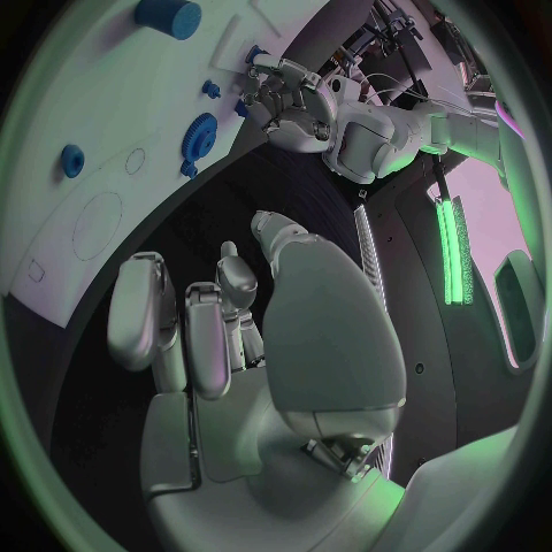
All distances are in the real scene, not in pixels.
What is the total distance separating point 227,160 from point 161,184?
271 mm

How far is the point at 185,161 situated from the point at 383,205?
8.805 ft

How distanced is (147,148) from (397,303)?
1.858m

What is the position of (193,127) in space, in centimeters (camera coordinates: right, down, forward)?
(-9.8, -14.9, 14.5)

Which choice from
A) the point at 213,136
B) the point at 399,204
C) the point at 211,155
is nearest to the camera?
the point at 213,136

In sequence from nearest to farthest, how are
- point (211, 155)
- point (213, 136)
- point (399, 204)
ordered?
point (213, 136) → point (211, 155) → point (399, 204)

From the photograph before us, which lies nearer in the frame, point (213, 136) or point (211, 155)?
point (213, 136)

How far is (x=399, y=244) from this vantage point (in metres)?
1.499

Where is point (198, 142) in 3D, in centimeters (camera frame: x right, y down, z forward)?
(-9.8, -14.3, 16.3)

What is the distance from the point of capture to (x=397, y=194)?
1.774m

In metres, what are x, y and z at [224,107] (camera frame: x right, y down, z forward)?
(-0.072, -0.205, 0.176)

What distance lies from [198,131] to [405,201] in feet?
8.305

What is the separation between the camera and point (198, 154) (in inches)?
6.96

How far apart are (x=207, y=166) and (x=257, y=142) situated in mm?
335

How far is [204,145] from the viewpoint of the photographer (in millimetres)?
171

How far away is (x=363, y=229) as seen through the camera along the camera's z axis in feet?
7.016

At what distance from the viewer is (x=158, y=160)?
131 mm

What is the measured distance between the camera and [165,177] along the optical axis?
16.5cm

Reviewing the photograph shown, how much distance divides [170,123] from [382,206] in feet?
8.906

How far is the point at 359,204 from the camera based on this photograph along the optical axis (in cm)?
233.6

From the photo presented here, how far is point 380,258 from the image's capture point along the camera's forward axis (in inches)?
66.70
